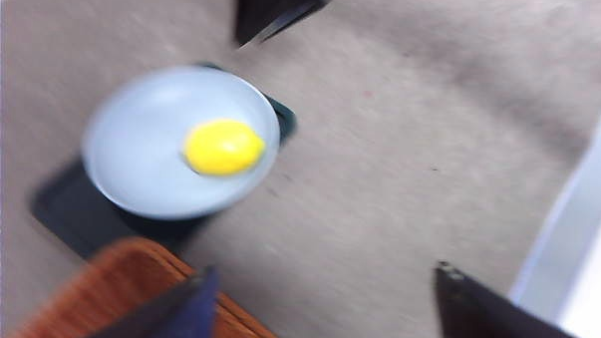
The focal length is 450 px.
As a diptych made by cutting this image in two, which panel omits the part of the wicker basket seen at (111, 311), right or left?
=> Right.
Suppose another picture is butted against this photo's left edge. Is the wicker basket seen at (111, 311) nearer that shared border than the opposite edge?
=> Yes.
